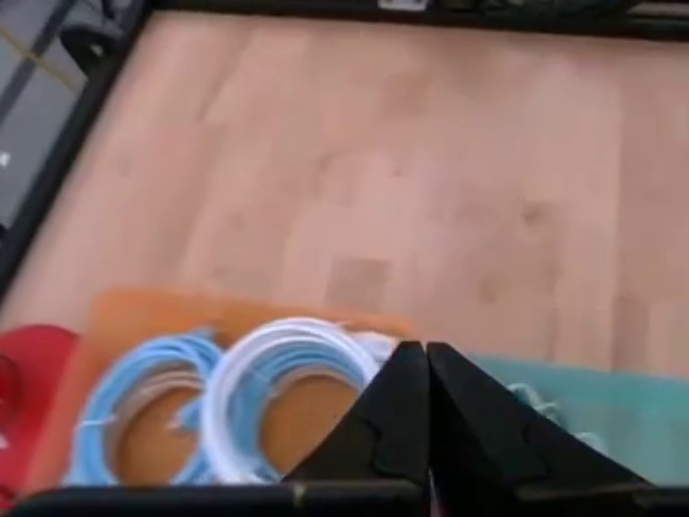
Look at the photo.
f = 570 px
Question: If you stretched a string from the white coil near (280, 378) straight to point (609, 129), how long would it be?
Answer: 38.2 cm.

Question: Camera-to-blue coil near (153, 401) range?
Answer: 45.2 cm.

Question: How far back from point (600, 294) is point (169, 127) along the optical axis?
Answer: 17.1 cm.

